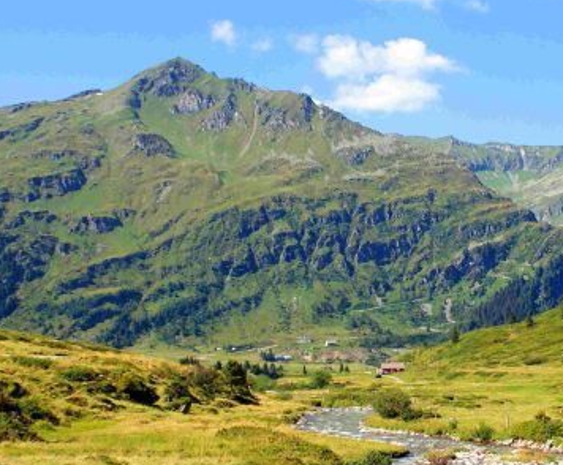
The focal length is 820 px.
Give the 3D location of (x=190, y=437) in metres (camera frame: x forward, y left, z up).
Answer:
(64.84, 6.83, -15.97)

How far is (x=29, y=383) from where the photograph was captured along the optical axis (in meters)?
83.0

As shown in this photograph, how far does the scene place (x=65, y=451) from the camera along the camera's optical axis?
52.7 metres

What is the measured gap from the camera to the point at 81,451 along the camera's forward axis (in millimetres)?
54215

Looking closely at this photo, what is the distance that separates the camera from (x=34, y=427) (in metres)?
65.4

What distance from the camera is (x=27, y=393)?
3109 inches

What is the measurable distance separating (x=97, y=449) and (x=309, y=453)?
47.6 ft

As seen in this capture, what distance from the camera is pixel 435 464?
206 ft

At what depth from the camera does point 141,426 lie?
2803 inches

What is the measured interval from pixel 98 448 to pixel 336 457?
646 inches

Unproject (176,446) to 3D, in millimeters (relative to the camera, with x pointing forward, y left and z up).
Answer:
(60889, 7421, -15650)

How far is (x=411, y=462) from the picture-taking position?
6780cm

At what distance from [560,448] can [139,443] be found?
120 feet

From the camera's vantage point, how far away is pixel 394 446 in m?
76.8

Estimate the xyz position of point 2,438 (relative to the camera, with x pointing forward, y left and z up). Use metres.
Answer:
(53.46, 17.00, -12.87)
